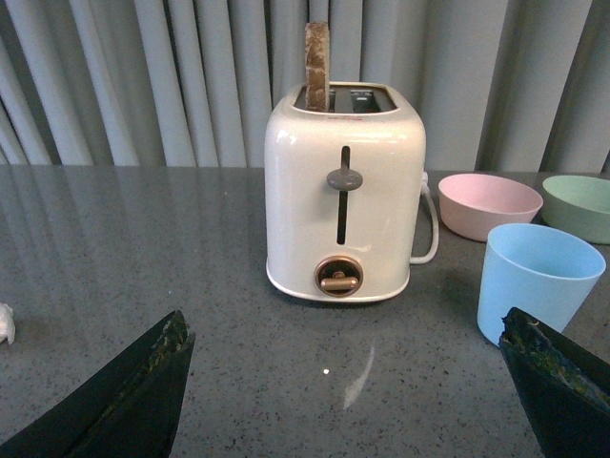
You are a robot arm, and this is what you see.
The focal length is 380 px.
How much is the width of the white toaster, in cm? 11.3
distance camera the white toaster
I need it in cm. 24.1
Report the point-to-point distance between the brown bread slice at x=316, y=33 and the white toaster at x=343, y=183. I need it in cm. 14.1
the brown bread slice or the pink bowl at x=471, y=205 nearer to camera brown bread slice
